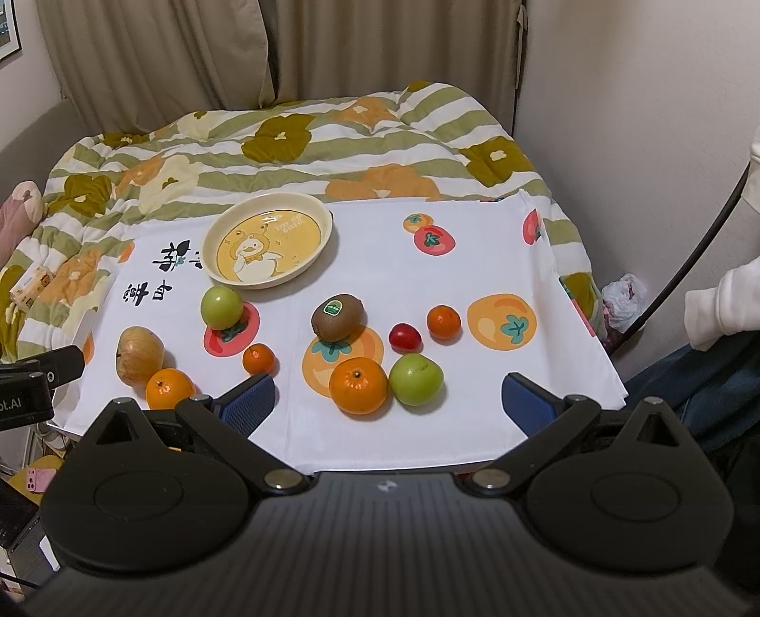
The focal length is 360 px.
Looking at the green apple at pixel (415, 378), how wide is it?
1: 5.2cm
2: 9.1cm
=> 1
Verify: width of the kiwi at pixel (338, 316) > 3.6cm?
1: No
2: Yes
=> 2
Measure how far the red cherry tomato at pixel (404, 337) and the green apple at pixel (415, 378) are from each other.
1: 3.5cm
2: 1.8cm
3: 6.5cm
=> 3
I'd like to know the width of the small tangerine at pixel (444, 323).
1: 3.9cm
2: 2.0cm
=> 1
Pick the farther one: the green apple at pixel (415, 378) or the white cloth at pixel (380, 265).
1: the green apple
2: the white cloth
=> 2
